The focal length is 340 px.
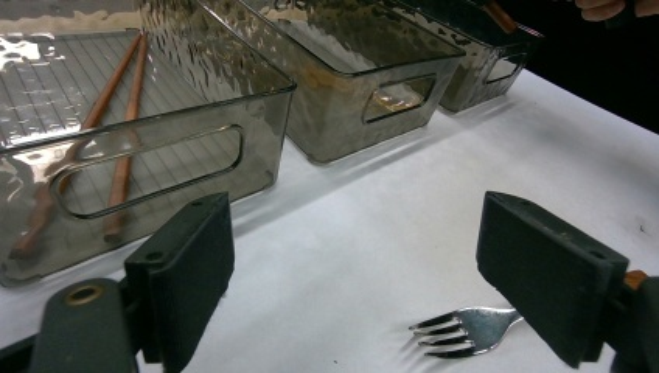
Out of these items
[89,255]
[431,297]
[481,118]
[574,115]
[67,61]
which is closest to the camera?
[89,255]

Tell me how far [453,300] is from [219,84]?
0.714ft

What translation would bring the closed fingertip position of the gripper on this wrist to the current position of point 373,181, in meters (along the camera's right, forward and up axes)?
(0.025, 0.148, 0.012)

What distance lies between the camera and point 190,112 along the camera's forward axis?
0.15 m

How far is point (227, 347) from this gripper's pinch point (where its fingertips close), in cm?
9.6

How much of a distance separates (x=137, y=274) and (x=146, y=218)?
122 millimetres

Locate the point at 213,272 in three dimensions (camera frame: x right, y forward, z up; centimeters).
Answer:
(-2.9, 8.3, -2.1)

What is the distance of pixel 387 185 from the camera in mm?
261

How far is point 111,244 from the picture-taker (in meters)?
0.17

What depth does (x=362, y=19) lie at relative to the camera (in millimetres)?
365

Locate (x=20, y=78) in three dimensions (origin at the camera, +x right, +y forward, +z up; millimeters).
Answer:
(-232, 252, 82)

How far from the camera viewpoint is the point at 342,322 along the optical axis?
0.18 metres

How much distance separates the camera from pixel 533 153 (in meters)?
0.35

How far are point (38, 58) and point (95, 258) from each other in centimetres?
21.5

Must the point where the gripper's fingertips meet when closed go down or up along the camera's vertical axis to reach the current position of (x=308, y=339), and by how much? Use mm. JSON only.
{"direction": "down", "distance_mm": 68}

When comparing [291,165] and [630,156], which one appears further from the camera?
[630,156]

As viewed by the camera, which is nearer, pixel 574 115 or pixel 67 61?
pixel 67 61

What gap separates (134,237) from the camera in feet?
0.57

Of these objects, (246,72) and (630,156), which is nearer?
(246,72)

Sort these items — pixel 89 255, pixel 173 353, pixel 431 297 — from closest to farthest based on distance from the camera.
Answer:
pixel 173 353 < pixel 89 255 < pixel 431 297

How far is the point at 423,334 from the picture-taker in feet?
0.59

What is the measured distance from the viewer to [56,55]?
284 millimetres

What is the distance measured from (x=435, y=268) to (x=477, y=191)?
0.327 feet

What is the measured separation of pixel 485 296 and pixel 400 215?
74 mm

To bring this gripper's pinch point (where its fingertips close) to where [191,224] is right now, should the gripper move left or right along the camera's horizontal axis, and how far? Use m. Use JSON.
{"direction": "left", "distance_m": 0.042}

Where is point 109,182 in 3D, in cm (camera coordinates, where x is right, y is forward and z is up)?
(-13.0, 19.8, 0.3)

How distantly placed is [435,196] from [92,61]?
31.2cm
